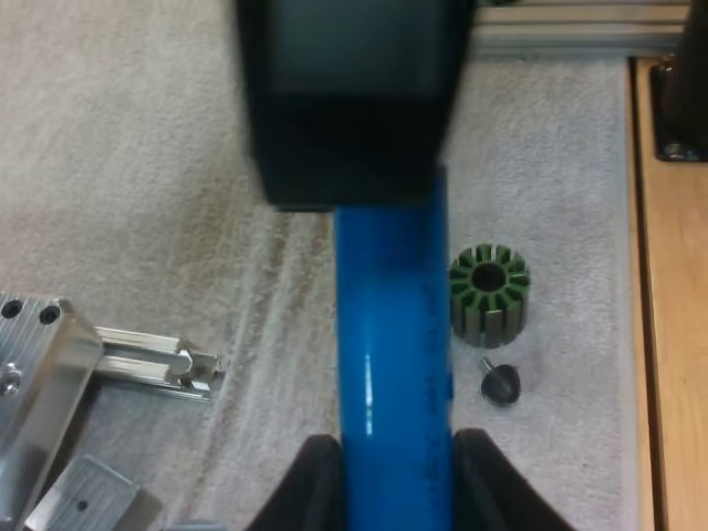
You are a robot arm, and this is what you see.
(1) Depth of the blue cylinder at 393,332 from the viewer (cm)?
Solution: ~9 centimetres
(2) Can you tell how far the spot at 542,267 is from the camera (cm)?
Solution: ~37 centimetres
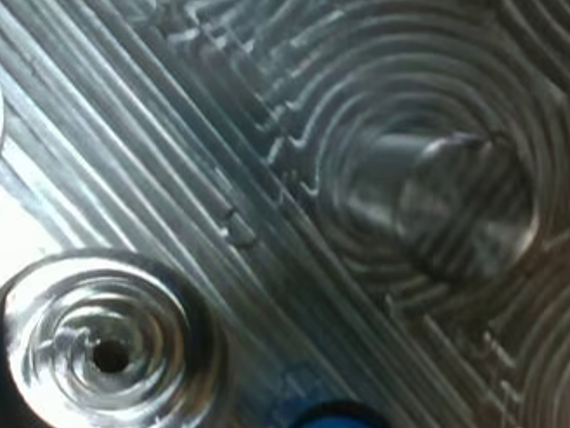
(3) Depth of the empty pocket at 103,368 from the viewer (cm)?
Solution: ~16 centimetres
(4) Can you tell how far the spot at 536,21 is from the camera (cm)?
Solution: ~16 centimetres
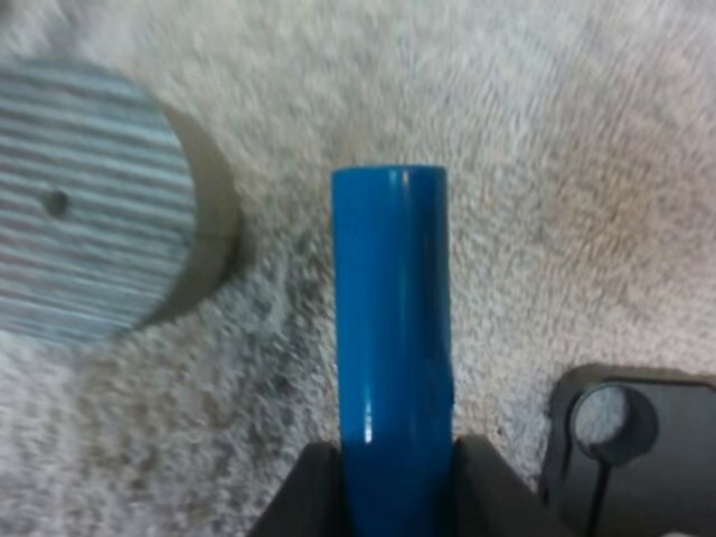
(5) Depth of the ribbed metal disc at 78,200 from the viewer (cm)?
Solution: ~12 centimetres
(6) Can you tell how far the spot at 510,355 is from the camera (cm)?
Solution: ~14 centimetres
